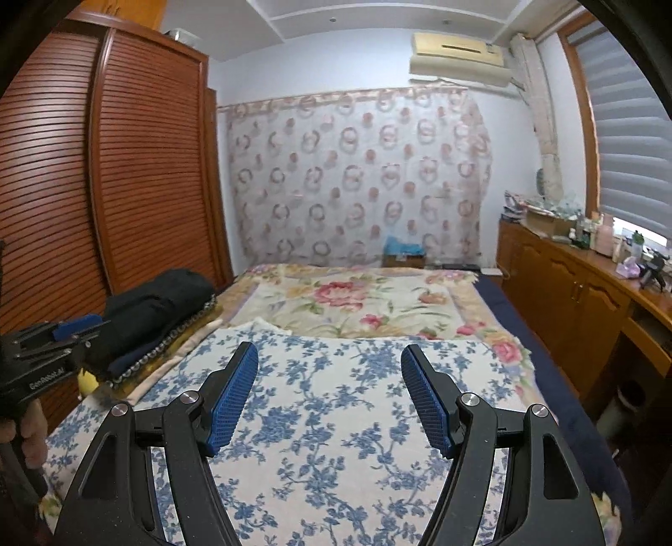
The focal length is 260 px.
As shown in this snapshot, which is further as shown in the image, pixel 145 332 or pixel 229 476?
pixel 145 332

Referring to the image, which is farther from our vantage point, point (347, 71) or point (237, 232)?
point (237, 232)

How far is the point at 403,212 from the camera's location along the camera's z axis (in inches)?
79.20

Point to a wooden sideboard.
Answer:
[580, 290]

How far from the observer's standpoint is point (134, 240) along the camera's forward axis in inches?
31.22

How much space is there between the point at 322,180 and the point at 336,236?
0.485 m

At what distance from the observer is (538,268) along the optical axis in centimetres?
129.1

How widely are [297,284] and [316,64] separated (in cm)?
186.9

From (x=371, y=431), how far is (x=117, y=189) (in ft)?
3.478

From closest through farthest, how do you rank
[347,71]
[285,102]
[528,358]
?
[528,358] < [347,71] < [285,102]

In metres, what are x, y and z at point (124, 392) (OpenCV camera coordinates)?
(-0.315, 0.174, 0.276)

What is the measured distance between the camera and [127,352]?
0.969 feet

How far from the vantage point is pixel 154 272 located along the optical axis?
909 mm

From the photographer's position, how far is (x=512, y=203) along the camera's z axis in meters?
1.652

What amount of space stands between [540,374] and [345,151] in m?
1.966

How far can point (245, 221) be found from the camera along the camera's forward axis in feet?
7.442

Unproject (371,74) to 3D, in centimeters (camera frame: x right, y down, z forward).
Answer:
(34.8, -166.8, 161.4)

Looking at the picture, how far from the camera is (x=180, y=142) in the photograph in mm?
982
